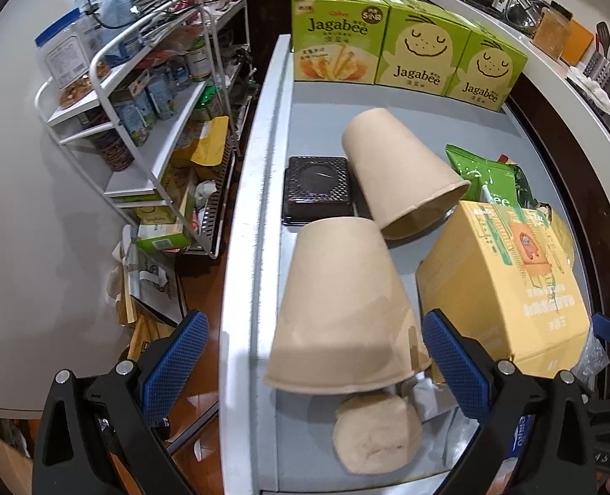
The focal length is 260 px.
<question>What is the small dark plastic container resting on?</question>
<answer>It is resting on the grey surface.</answer>
<question>Of pixel [126, 320] and pixel [302, 398], which one is farther from the camera? Use a full sentence.</question>
<answer>Ranking pixel [302, 398] and pixel [126, 320] by depth, the farther comes out as pixel [126, 320].</answer>
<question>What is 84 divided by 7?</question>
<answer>84 divided by 7 is 12.</answer>
<question>From the viewpoint of this shot, is the yellow carton seen at [502, 288] under 0.2 meters away? (Y/N)</question>
<answer>Y.</answer>
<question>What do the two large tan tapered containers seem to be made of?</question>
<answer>They seem to be made of paper or cardboard.</answer>
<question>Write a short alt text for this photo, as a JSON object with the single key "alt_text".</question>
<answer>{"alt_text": "Robot gripper fingers in front of a grey surface holding snack boxes, tan paper tubs and a dark plastic container, with a white shelf rack at the left."}</answer>
